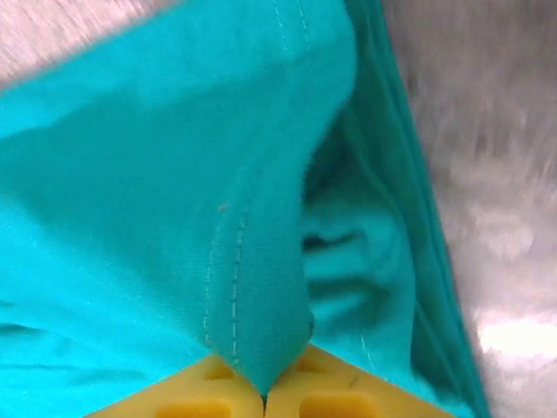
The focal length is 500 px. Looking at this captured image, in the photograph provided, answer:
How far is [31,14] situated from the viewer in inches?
7.21

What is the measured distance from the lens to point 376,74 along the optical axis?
123mm

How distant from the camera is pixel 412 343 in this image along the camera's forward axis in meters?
0.134

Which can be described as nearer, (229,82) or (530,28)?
(530,28)

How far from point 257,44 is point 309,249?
0.195 feet

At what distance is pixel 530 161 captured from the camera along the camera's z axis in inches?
4.59

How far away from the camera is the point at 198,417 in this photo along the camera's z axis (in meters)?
0.074

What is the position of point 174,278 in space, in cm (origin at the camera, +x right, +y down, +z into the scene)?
(-3.5, 2.3, 16.9)

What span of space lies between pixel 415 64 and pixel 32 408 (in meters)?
0.242

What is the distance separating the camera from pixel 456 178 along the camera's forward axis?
126 mm

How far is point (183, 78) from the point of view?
155mm

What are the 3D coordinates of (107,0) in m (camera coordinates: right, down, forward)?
(-0.058, -0.071, 0.163)

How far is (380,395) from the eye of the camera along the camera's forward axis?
0.239 feet

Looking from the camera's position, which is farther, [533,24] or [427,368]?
[427,368]

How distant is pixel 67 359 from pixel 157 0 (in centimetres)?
15.9

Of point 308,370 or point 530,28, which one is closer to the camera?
point 308,370

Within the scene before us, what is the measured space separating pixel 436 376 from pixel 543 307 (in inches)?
1.26

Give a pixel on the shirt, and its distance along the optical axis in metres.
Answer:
(105, 207), 0.179 metres
